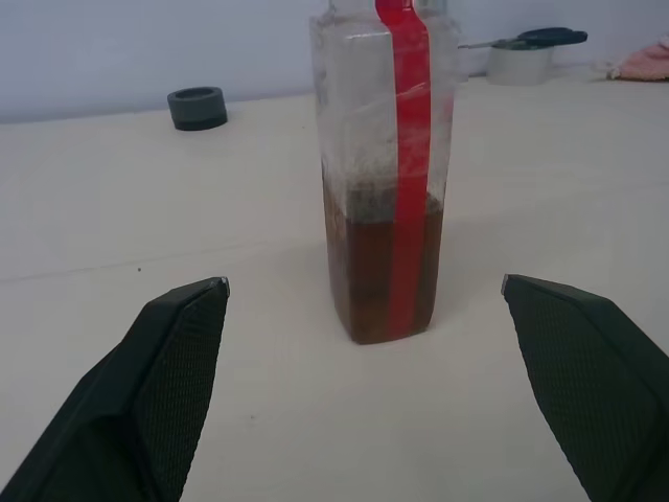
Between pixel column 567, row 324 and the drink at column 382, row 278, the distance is 109 millimeters.
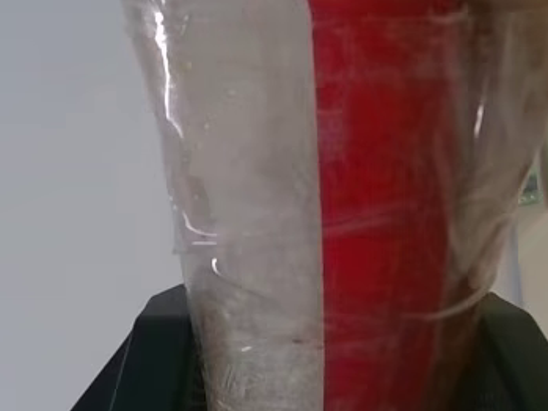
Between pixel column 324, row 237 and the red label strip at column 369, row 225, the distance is 5 millimeters.
